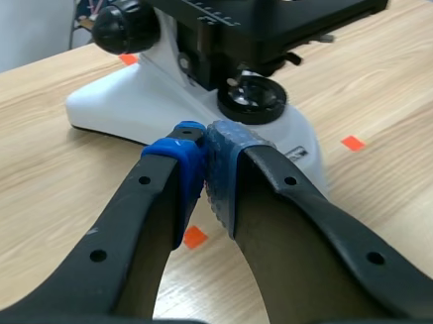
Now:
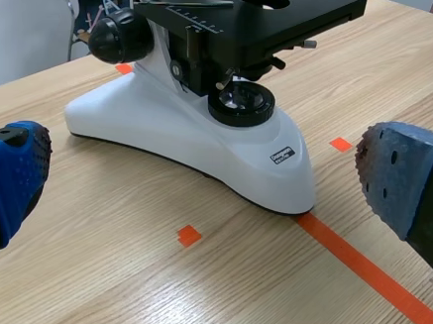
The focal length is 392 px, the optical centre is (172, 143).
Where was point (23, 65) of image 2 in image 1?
[23, 52]
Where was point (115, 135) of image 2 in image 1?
[118, 129]
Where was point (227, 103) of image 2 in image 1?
[237, 99]
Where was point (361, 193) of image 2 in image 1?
[374, 196]
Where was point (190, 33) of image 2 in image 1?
[203, 25]
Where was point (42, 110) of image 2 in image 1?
[41, 101]
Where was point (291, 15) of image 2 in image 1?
[312, 8]
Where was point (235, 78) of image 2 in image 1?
[246, 73]
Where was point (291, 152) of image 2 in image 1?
[304, 151]
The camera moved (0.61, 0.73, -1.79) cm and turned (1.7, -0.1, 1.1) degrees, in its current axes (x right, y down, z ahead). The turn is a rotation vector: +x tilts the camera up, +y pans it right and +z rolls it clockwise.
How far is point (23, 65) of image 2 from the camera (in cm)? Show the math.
Same point in image 1: (23, 52)
Lens distortion: small
Without the rotation = (23, 52) rotated by (-1.7, 0.1, -1.1) degrees = (23, 67)
Shift in y = 67 - 65 = 2 px, too small to triangulate
Estimated depth ≈ 165.0 cm
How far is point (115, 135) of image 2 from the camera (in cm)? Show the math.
Same point in image 1: (118, 129)
Lens distortion: small
Without the rotation = (118, 129) rotated by (-1.7, 0.1, -1.1) degrees = (119, 142)
Shift in y = 142 - 135 = 7 px, too small to triangulate
Estimated depth ≈ 44.1 cm
